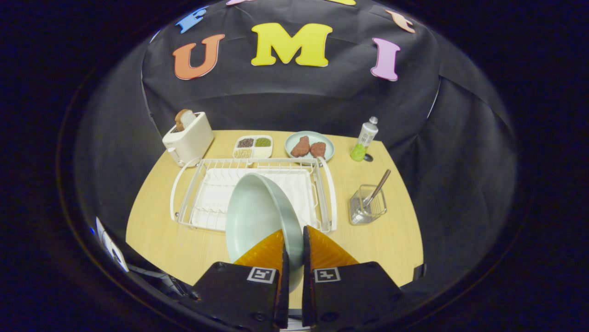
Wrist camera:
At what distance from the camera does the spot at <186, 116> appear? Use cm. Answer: 43.0 centimeters
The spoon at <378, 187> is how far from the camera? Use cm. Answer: 35.4 centimeters
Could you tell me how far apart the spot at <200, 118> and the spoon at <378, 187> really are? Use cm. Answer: 70.2 centimeters
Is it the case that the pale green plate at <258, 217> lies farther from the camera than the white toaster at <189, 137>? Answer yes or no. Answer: no
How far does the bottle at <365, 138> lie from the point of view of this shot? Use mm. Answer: 502 millimeters
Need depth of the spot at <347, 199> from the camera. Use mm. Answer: 460 millimeters
